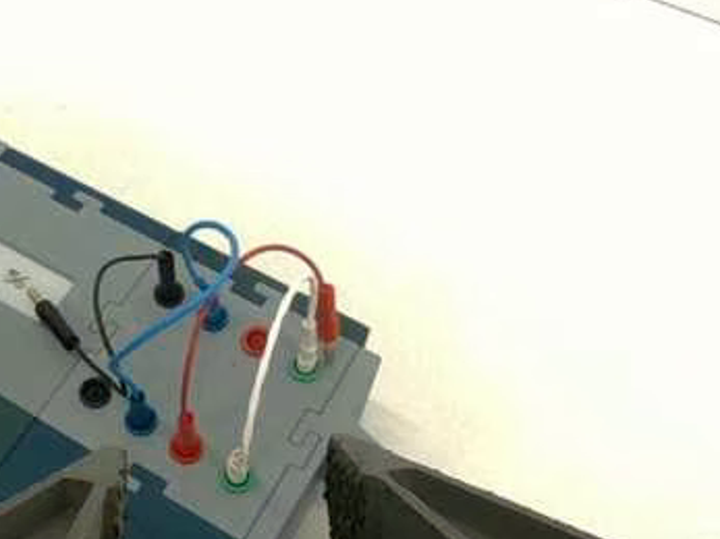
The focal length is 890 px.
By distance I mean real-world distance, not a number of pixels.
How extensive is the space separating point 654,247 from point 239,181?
0.227 meters

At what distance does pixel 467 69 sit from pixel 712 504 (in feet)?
0.936

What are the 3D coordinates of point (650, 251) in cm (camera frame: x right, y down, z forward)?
(15.0, -0.8, 51.3)

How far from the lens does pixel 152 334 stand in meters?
0.351

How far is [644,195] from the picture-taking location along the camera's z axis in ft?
1.750

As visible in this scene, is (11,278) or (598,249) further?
(598,249)

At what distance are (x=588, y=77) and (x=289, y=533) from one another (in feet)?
1.158

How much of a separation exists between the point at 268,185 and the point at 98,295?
0.160 metres

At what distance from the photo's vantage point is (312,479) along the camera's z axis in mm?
351

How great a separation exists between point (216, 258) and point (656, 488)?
0.756 ft

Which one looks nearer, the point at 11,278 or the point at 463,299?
the point at 11,278

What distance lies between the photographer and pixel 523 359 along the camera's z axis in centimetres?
46.9

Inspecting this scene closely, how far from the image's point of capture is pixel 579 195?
0.529 metres

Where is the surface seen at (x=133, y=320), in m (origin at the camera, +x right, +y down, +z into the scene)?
(-0.099, 0.022, 0.376)

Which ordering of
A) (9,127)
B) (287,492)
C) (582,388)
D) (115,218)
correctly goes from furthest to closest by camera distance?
(9,127)
(582,388)
(115,218)
(287,492)

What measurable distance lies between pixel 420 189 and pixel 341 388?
17.8 cm

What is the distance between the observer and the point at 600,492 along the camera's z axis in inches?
17.13

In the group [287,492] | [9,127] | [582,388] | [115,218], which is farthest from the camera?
[9,127]

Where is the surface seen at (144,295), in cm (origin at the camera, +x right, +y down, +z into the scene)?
(-9.6, 1.1, 38.3)

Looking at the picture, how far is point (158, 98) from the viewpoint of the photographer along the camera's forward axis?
542 millimetres

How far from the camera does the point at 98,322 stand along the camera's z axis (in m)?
0.368

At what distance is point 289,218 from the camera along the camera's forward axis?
1.648 ft
